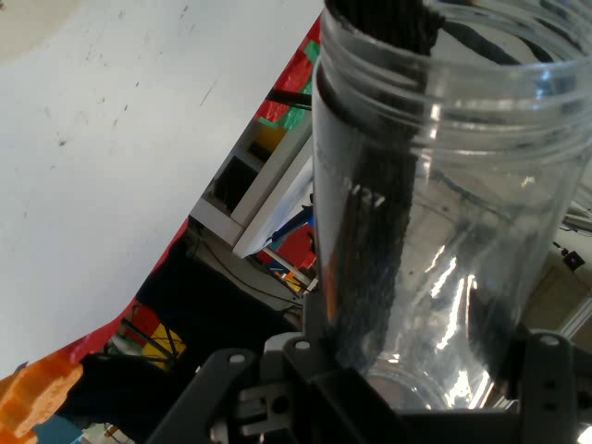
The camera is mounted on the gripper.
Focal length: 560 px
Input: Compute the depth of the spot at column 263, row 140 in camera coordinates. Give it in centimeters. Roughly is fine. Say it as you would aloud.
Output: two hundred twenty-two centimetres
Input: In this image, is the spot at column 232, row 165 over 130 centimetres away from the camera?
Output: yes
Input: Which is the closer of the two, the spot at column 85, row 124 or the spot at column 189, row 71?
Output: the spot at column 85, row 124
